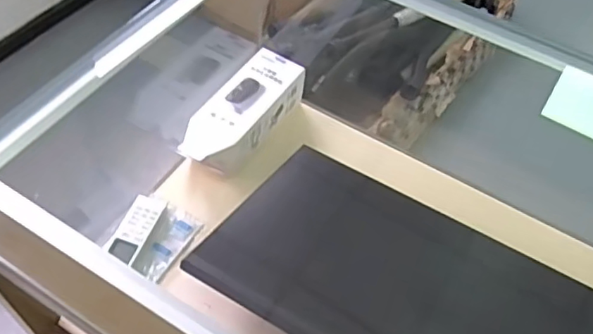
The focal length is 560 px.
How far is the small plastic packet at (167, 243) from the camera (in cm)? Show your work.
Edges: (188, 213), (142, 275)
Real size ~ 10.8 cm
Size in pixels = sqrt((188 - 142)**2 + (275 - 213)**2) = 77 px
Depth = focal length * real size / size in pixels = 560 * 10.8 / 77 = 78.5 cm
